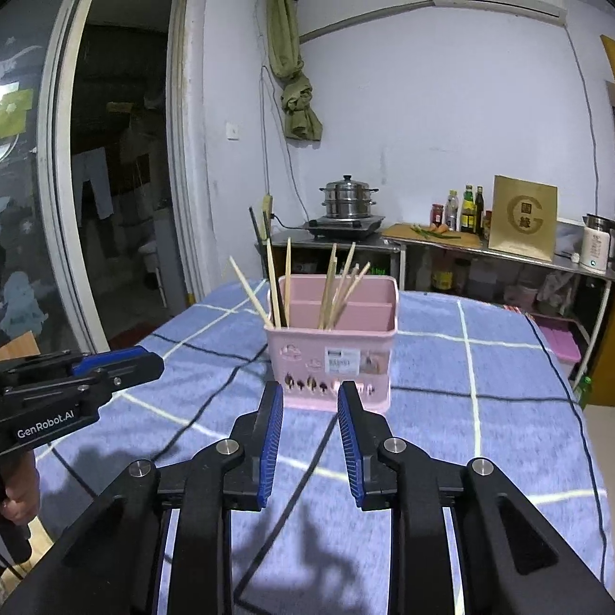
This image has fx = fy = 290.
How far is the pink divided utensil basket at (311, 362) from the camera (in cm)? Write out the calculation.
True span ≈ 13.6 cm
Opposite edges: (268, 341), (393, 344)
Apparent span = √((393 − 268)² + (344 − 341)²) = 125 px
Distance = focal length × true span ÷ apparent span = 290 × 13.6 ÷ 125 = 31.6 cm
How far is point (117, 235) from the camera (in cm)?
286.1
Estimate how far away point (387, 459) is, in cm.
7.3
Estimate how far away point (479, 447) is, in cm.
25.5
